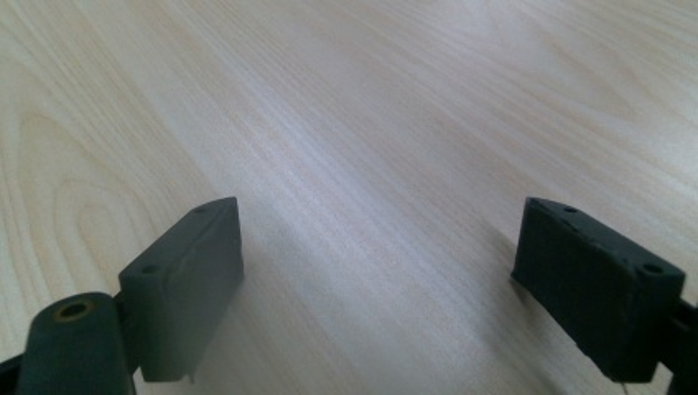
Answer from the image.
Find the distance between the point at (555, 106) and the camera. Use inches.

5.2

Depth of the point at (595, 25) from the viewer, in inches?

6.1

Depth to the table seen at (346, 99), please. Use inches.

5.3

Give me the range from the camera to the point at (675, 45). Use inches.

5.8

Camera-to-point at (144, 40) range, in inches?

6.0

